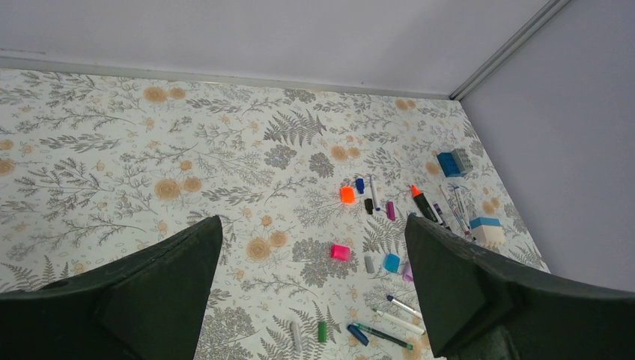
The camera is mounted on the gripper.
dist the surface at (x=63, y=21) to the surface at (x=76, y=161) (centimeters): 22.9
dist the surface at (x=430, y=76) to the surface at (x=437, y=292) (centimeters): 91.8
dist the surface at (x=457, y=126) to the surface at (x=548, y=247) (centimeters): 40.4
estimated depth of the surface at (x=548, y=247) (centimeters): 83.1
